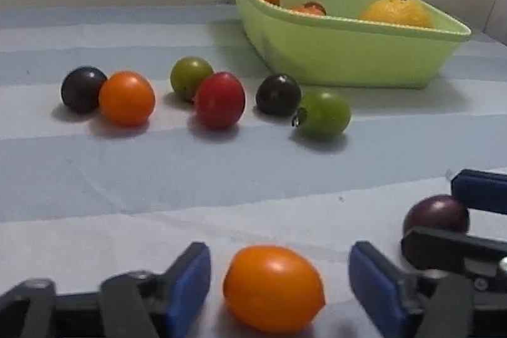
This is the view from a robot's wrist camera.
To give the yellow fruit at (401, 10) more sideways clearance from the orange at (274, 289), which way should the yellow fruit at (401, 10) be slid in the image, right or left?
Right.

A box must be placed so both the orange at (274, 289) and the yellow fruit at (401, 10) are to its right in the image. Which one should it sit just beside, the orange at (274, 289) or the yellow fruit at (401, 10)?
The orange.

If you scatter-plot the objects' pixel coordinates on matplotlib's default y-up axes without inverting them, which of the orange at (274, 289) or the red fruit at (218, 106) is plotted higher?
The orange.

